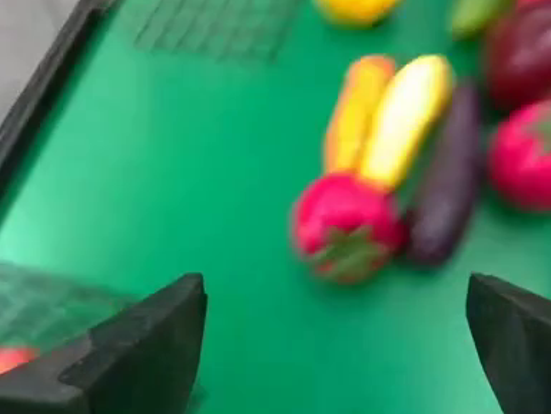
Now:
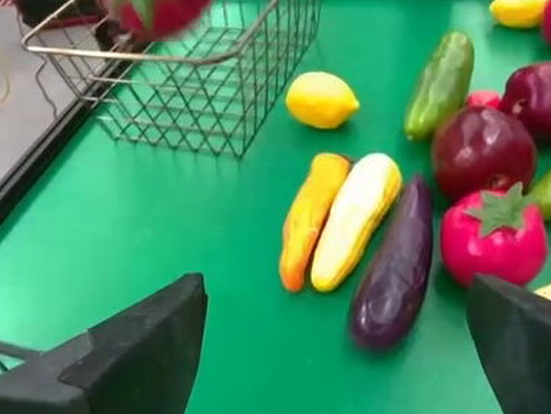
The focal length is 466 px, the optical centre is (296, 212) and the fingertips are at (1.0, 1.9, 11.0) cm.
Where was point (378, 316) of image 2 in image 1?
[425, 236]
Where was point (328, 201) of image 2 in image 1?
[373, 110]
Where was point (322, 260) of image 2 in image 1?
[369, 175]
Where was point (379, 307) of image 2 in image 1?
[427, 226]
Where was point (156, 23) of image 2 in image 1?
out of view
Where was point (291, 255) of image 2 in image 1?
[335, 170]
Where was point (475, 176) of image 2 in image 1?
[534, 83]
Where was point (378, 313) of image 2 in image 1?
[425, 232]
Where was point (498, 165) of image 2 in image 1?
out of view
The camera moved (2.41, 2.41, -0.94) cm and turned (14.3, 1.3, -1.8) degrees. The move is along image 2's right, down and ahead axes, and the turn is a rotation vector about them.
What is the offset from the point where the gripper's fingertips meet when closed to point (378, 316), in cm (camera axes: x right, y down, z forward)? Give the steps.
Match in image 1: (425, 236)
Lens distortion: small
Without the rotation = (425, 236) rotated by (-14.3, -1.3, 1.8) degrees = (417, 360)
Shift in y = 360 - 316 = 44 px
Pixels from centre = 360 - 212 = 148 px
Depth = (focal length · move down - pixels from centre · move ahead) / shift = (466 · 2.41 - 148 · (-0.94)) / 44 = (1123.06 - (-139.12)) / 44 = 1262.18 / 44 = 28.7 cm
Right of the camera = (x - centre x) · depth / focal length = (378 - 296) · 28.7 / 466 = 5.1 cm
Down from the camera = (y - centre y) · depth / focal length = (316 - 212) · 28.7 / 466 = 6.4 cm
From the fingertips = (right, down, depth) - fingertips = (5.1, 6.4, 28.7) - (1.0, 1.9, 11.0) = (4.1, 4.5, 17.7) cm
Is that point where the fingertips would close? no
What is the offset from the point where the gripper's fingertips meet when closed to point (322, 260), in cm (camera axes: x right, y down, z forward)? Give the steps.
Match in image 1: (369, 175)
Lens distortion: small
Without the rotation = (369, 175) rotated by (-14.3, -1.3, 1.8) degrees = (358, 294)
Shift in x = 358 - 322 = 36 px
Pixels from centre = 358 - 296 = 62 px
Depth = (focal length · move right - pixels from centre · move ahead) / shift = (466 · 2.41 - 62 · (-0.94)) / 36 = (1123.06 - (-58.28)) / 36 = 1181.34 / 36 = 32.8 cm
Right of the camera = (x - centre x) · depth / focal length = (322 - 296) · 32.8 / 466 = 1.8 cm
Down from the camera = (y - centre y) · depth / focal length = (260 - 212) · 32.8 / 466 = 3.4 cm
From the fingertips = (right, down, depth) - fingertips = (1.8, 3.4, 32.8) - (1.0, 1.9, 11.0) = (0.8, 1.5, 21.8) cm
Is that point where the fingertips would close? no
